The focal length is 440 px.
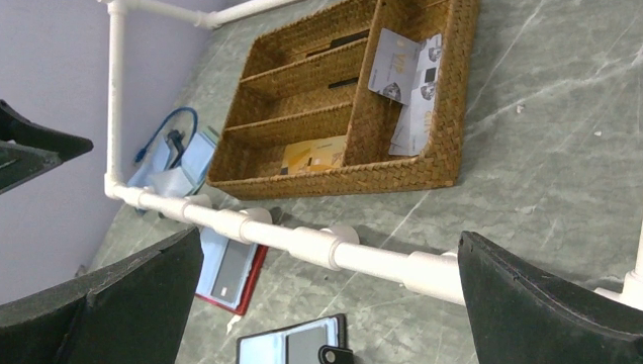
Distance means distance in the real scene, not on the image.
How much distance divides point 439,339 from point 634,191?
196 millimetres

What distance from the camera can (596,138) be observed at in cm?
35.3

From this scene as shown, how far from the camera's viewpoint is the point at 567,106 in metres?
0.38

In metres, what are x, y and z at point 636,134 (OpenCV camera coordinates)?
(0.250, -0.037, 0.333)

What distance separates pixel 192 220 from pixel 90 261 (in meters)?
0.46

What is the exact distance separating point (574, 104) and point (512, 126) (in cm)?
5.6

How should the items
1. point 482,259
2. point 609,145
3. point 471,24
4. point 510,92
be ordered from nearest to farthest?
1. point 482,259
2. point 609,145
3. point 510,92
4. point 471,24

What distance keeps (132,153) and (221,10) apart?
38.3cm

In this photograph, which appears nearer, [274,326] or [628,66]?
[628,66]

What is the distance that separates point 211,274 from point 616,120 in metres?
0.51

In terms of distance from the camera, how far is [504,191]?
0.39m

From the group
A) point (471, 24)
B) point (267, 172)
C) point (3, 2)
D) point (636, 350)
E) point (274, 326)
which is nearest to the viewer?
point (636, 350)

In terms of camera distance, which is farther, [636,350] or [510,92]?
[510,92]

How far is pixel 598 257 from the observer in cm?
31.8

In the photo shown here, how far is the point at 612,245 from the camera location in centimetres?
31.5

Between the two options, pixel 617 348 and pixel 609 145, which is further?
pixel 609 145

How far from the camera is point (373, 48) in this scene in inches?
19.71

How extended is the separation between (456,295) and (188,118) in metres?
0.71

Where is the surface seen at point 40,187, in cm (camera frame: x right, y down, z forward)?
(-53.9, 1.1, 86.8)

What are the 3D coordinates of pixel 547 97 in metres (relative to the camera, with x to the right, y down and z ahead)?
(0.210, -0.079, 0.396)

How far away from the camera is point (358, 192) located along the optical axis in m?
0.49

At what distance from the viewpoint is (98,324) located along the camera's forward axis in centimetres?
9.0

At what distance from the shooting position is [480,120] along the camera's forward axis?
1.426 ft
